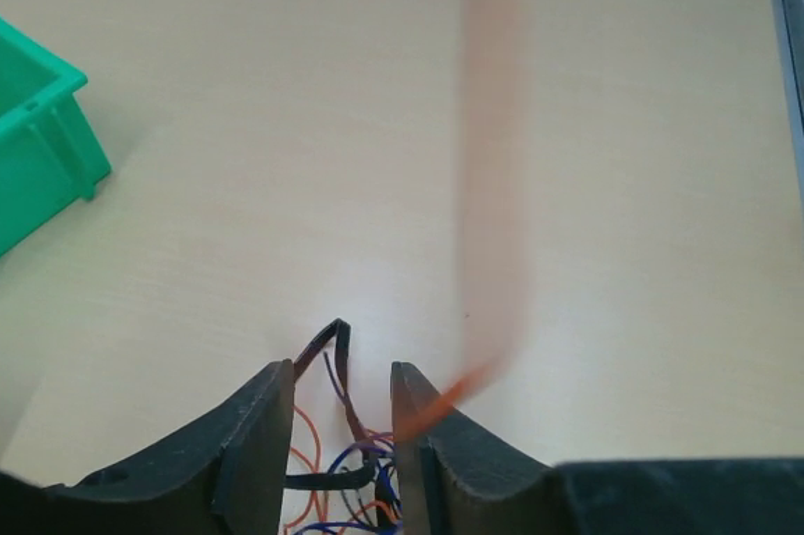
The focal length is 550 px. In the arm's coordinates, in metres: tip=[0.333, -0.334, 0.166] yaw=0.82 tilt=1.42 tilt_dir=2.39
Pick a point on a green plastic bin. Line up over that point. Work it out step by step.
Green plastic bin: at (6, 149)
Spot straight below the gripper: (352, 489)
Offset right in the picture ≈ -0.188 m
Offset up in the picture ≈ 0.164 m
Picture right, in the arm's axes = (cos(yaw), sin(yaw)) = (cos(0.82), sin(0.82)) = (0.682, 0.731)
Picture up, in the arm's axes = (-sin(yaw), cos(yaw)) = (-0.731, 0.682)
Move = offset right × picture right + offset up × picture up = -0.188 × (0.682, 0.731) + 0.164 × (-0.731, 0.682) = (-0.248, -0.026) m
New position = tip + move = (0.333, -0.334) + (-0.248, -0.026) = (0.085, -0.360) m
Length of the move = √((-0.248)² + (-0.026)²) = 0.249 m
Lined up before moving (within 0.02 m)? 0.249 ≥ 0.02, so no
